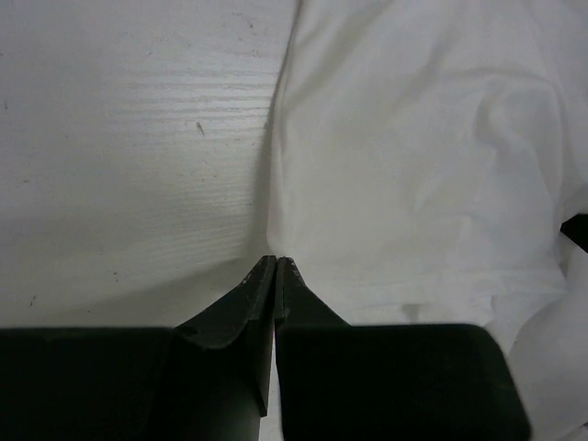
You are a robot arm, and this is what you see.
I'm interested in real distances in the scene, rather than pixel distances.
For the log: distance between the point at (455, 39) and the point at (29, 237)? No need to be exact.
I'd say 23 centimeters.
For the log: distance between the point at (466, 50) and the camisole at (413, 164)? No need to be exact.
I'd say 7 centimeters.
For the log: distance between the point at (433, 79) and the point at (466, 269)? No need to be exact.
I'd say 12 centimeters.
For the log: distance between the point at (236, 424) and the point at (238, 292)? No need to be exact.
I'd say 4 centimeters.
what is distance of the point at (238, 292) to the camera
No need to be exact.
Estimated at 10 centimeters.
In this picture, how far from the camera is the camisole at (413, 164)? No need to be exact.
It's roughly 20 centimeters from the lens.
